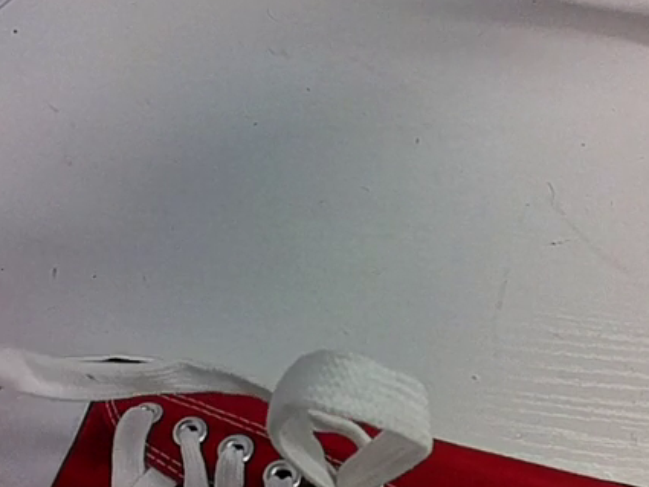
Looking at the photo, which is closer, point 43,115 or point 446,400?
point 446,400

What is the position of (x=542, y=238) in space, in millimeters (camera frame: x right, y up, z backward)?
(99, 2, -223)

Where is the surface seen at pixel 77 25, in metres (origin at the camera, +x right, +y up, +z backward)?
(-0.223, 0.194, -0.403)

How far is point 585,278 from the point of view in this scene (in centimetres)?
20.7

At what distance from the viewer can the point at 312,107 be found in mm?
292

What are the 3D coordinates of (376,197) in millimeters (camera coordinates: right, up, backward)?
(25, 22, -245)

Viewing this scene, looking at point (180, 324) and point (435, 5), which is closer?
point (180, 324)

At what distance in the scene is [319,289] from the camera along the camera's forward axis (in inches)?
8.49

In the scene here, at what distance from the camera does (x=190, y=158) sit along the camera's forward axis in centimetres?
27.3

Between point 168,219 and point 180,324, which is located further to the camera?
point 168,219

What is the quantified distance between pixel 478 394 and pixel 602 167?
149 millimetres

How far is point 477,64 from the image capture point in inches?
12.23

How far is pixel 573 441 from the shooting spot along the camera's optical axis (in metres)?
0.17

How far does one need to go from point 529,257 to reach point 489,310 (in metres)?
0.04

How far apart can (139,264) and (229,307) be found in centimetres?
5.2

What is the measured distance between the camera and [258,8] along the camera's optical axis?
0.38 m

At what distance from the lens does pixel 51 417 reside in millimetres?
140

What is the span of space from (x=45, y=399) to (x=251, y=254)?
0.11 meters

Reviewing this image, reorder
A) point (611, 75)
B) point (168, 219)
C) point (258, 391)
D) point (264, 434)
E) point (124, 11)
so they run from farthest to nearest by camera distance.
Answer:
point (124, 11) > point (611, 75) > point (168, 219) > point (258, 391) > point (264, 434)

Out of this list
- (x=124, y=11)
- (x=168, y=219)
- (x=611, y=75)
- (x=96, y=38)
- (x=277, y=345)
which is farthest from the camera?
(x=124, y=11)

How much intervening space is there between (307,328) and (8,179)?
215 millimetres

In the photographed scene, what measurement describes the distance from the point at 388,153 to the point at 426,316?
0.10 m

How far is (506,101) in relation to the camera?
0.28 meters
